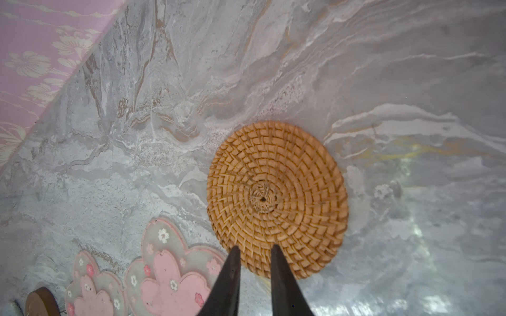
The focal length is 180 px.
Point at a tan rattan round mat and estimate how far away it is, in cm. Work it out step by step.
Location: (276, 197)
Opposite edges: (207, 200), (346, 200)
Span in the image = 346 - 207 = 139 px
True span ≈ 10.5 cm
Distance = focal length · true span / span in the image = 180 · 10.5 / 139 = 13.6 cm
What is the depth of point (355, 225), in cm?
11.1
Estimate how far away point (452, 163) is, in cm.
9.2
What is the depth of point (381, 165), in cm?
10.5
